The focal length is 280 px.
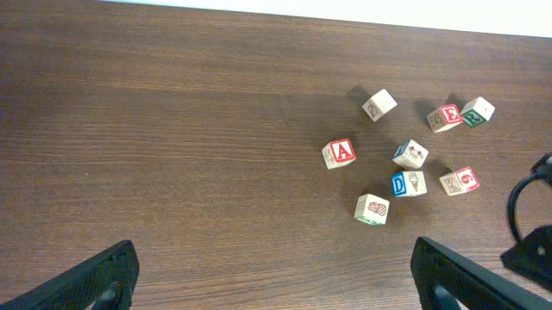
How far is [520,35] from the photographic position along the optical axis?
1.807 ft

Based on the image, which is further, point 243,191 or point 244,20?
point 244,20

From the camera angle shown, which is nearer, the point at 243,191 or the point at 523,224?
the point at 243,191

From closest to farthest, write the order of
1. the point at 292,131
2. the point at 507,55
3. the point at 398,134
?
the point at 292,131 → the point at 398,134 → the point at 507,55

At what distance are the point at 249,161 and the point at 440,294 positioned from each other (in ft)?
1.02

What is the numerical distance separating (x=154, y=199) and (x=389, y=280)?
31.4cm

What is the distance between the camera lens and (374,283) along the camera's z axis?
353mm

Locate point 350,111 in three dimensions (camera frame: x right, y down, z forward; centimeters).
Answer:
(11.3, -6.8, 42.9)

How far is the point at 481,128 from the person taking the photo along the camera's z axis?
1.516ft

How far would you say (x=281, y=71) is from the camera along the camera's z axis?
1.415 feet

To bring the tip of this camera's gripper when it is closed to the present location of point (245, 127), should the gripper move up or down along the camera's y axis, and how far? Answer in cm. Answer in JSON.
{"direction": "up", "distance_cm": 7.3}

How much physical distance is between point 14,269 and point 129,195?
13.2cm

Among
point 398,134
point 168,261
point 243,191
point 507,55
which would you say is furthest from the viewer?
point 507,55

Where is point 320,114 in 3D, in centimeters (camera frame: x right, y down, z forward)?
(6.5, -6.1, 41.8)

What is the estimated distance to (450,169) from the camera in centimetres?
42.7

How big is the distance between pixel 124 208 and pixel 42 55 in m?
0.24

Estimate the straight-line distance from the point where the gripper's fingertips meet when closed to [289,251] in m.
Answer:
0.27

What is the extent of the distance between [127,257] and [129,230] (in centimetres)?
27.4

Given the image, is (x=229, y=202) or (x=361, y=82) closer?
(x=229, y=202)

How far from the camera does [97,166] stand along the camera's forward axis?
0.34 metres

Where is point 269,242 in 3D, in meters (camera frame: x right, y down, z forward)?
(-0.009, 0.108, 0.348)

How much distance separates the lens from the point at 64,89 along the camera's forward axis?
1.200 feet

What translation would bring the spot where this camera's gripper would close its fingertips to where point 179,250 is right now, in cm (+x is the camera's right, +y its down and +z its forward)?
(-11.3, 7.7, 23.3)

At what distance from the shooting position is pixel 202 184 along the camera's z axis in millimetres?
357

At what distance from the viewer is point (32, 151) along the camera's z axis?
0.34 metres

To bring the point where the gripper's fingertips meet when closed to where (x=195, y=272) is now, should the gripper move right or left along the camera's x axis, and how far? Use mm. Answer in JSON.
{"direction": "left", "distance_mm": 93}

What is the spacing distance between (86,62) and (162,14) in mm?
132
